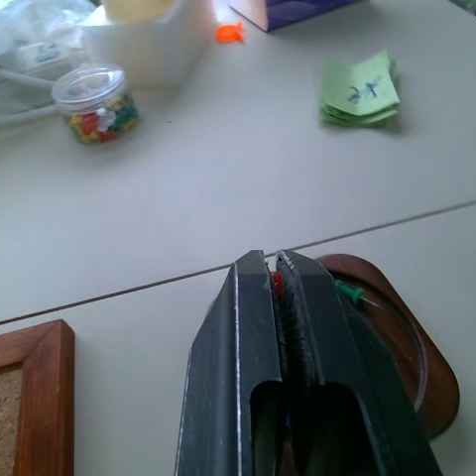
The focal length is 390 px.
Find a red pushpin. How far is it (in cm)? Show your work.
Position in the image: (227, 34)
Edges: (216, 33), (243, 32)
Size in pixels = √((243 − 216)² + (33 − 32)²) = 27 px
Real size ≈ 2.7 cm
Distance from the camera = focal length × real size ÷ size in pixels = 390 × 2.7 ÷ 27 = 39.0 cm
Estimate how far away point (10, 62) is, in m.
0.310
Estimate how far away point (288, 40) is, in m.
0.353
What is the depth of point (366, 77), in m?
0.276
